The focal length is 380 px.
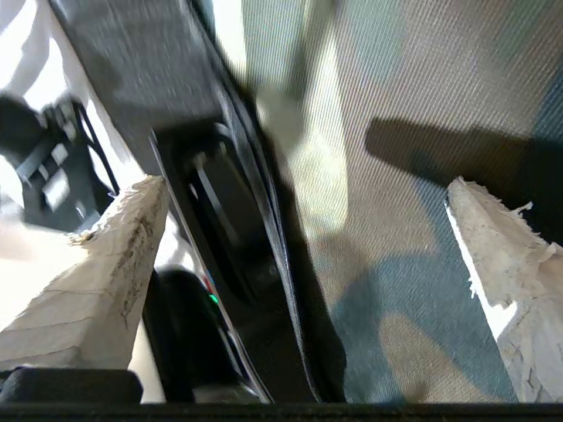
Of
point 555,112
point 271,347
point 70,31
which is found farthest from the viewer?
point 70,31

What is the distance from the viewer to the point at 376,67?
5.36 inches

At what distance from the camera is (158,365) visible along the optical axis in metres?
0.357

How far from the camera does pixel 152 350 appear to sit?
0.364 meters

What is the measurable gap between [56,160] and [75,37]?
0.217 meters

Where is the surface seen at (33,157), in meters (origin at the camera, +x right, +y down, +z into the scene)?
(-0.361, -0.078, 0.547)

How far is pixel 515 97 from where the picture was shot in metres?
0.108

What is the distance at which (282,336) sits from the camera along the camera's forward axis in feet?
0.860

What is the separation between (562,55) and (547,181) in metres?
0.034

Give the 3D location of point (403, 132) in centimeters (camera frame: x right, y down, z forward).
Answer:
(4.3, -2.8, 13.4)

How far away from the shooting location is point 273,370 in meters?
0.252

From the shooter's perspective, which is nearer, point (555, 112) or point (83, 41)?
point (555, 112)

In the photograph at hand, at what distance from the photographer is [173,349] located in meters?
0.386

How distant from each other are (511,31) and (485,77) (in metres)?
0.013

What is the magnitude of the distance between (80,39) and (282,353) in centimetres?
62.1

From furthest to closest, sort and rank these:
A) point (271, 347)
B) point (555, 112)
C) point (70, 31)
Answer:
point (70, 31) → point (271, 347) → point (555, 112)

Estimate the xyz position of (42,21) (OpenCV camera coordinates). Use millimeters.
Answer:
(-372, -295, 585)

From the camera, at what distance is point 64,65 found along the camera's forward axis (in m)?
0.644

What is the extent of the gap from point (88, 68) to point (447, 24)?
70.2cm

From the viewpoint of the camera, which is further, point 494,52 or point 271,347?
point 271,347

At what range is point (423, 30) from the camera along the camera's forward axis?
0.398ft

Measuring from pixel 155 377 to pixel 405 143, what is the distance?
1.049ft

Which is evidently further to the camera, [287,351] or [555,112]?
[287,351]
